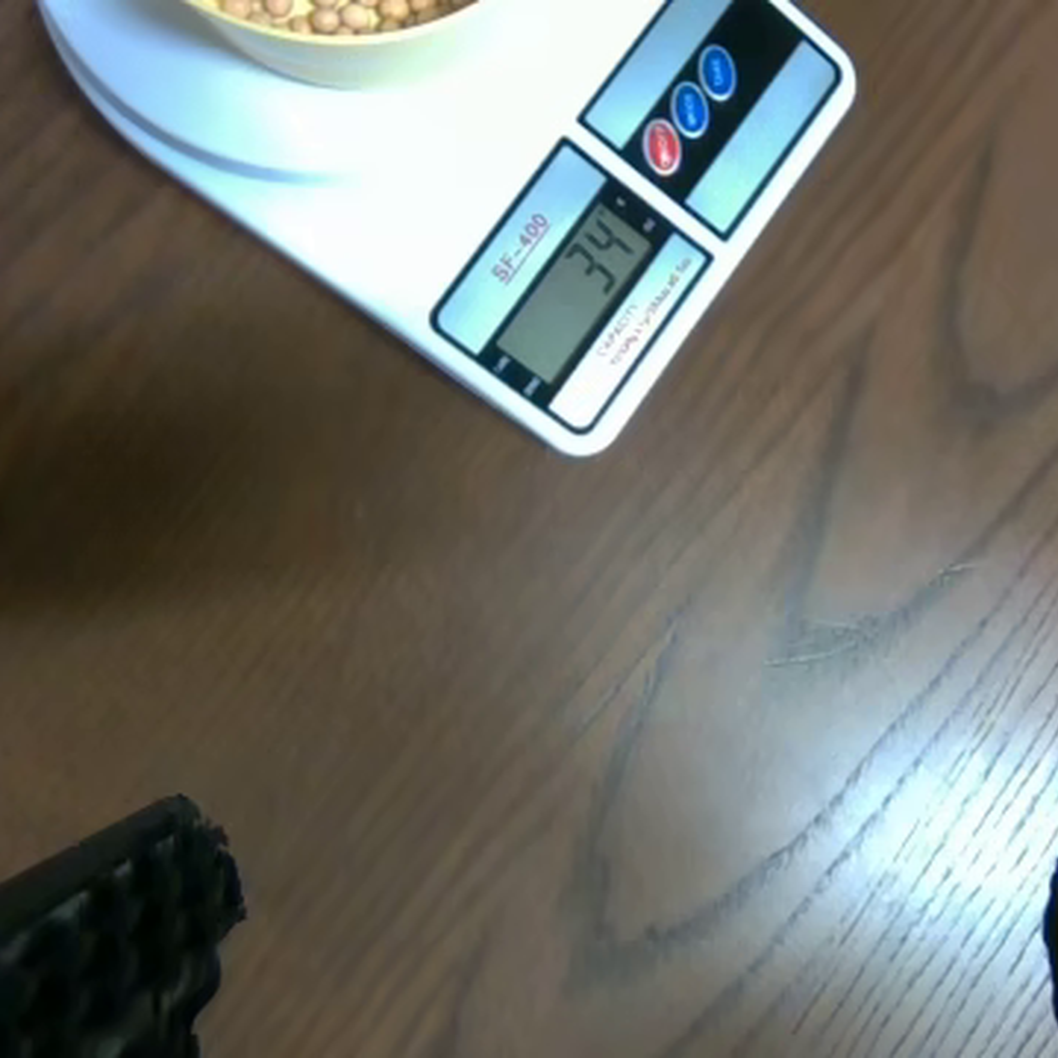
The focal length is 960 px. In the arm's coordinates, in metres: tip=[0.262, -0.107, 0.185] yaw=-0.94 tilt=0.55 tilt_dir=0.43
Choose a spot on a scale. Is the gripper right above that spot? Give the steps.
Scale: pixel (530, 201)
Where the gripper would land: (568, 692)
Error right in the picture ≈ -0.014 m
Error up in the picture ≈ 0.142 m
Picture right, in the arm's axes = (cos(yaw), sin(yaw)) = (cos(-0.94), sin(-0.94)) = (0.590, -0.808)
Picture up, in the arm's axes = (-sin(yaw), cos(yaw)) = (0.808, 0.590)
Move = error right × picture right + error up × picture up = -0.014 × (0.590, -0.808) + 0.142 × (0.808, 0.590) = (0.106, 0.095) m
New position = tip + move = (0.262, -0.107) + (0.106, 0.095) = (0.368, -0.012) m
Distance to move = √(0.106² + 0.095²) = 0.142 m
Lined up (within 0.02 m)? 0.142 ≥ 0.02, so no
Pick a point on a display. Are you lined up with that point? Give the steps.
Display: pixel (601, 260)
Where the gripper would land: (568, 692)
Error right in the picture ≈ 0.006 m
Error up in the picture ≈ 0.127 m
Picture right, in the arm's axes = (cos(yaw), sin(yaw)) = (cos(-0.94), sin(-0.94)) = (0.590, -0.808)
Picture up, in the arm's axes = (-sin(yaw), cos(yaw)) = (0.808, 0.590)
Move = error right × picture right + error up × picture up = 0.006 × (0.590, -0.808) + 0.127 × (0.808, 0.590) = (0.106, 0.070) m
New position = tip + move = (0.262, -0.107) + (0.106, 0.070) = (0.368, -0.037) m
Distance to move = √(0.106² + 0.070²) = 0.127 m
Lined up (within 0.02 m)? 0.127 ≥ 0.02, so no
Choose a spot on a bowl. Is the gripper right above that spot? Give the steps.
Bowl: pixel (380, 60)
Where the gripper would land: (568, 692)
Error right in the picture ≈ -0.049 m
Error up in the picture ≈ 0.153 m
Picture right, in the arm's axes = (cos(yaw), sin(yaw)) = (cos(-0.94), sin(-0.94)) = (0.590, -0.808)
Picture up, in the arm's axes = (-sin(yaw), cos(yaw)) = (0.808, 0.590)
Move = error right × picture right + error up × picture up = -0.049 × (0.590, -0.808) + 0.153 × (0.808, 0.590) = (0.095, 0.130) m
New position = tip + move = (0.262, -0.107) + (0.095, 0.130) = (0.357, 0.023) m
Distance to move = √(0.095² + 0.130²) = 0.161 m
Lined up (within 0.02 m)? 0.161 ≥ 0.02, so no
